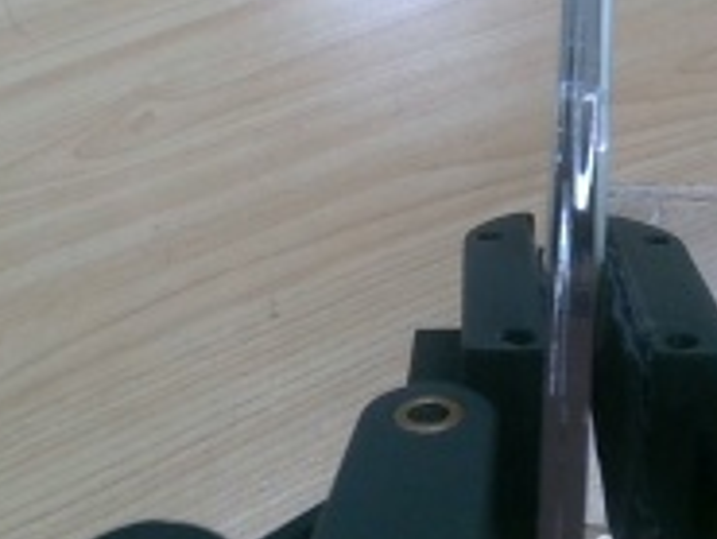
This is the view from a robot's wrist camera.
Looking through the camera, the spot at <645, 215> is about 0.23 metres away.
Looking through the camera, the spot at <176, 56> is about 0.30 metres away.
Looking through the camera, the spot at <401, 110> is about 0.27 metres away.
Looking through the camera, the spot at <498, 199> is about 0.24 metres away.
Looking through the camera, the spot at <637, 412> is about 0.08 metres away.
